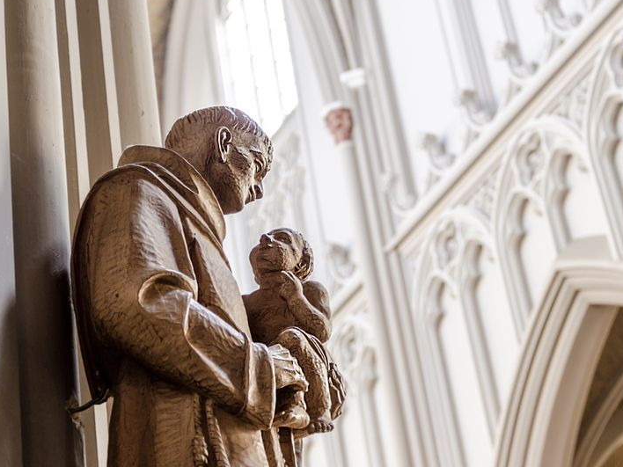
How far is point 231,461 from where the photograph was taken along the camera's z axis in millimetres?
1470

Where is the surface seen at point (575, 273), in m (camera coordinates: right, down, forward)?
(1.50, 0.23, 6.55)

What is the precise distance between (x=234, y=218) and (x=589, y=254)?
5754 millimetres

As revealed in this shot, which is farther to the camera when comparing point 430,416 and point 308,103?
point 308,103

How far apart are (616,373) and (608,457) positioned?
2376 millimetres

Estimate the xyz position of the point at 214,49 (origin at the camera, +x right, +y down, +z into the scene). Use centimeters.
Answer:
(-105, -198, 1251)

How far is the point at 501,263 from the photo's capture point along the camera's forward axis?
7.07 m

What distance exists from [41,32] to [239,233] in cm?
967

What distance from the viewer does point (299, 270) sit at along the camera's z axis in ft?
6.34

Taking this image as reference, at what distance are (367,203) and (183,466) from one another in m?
7.36

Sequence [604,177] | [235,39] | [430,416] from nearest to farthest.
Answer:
[604,177], [430,416], [235,39]

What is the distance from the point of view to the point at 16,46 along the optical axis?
195 centimetres

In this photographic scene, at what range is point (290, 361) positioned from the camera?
163 cm

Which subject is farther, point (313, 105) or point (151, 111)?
point (313, 105)

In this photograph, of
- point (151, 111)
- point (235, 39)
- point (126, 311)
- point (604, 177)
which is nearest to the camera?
point (126, 311)

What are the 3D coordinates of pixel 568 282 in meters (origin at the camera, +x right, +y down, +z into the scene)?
(1.48, 0.29, 6.64)

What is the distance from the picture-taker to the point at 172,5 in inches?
533

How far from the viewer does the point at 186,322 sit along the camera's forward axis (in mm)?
1488

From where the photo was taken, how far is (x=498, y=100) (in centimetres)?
752

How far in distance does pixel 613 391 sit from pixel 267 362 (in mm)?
7118

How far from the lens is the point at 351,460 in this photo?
28.9ft

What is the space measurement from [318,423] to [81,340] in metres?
0.38

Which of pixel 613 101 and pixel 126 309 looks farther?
pixel 613 101
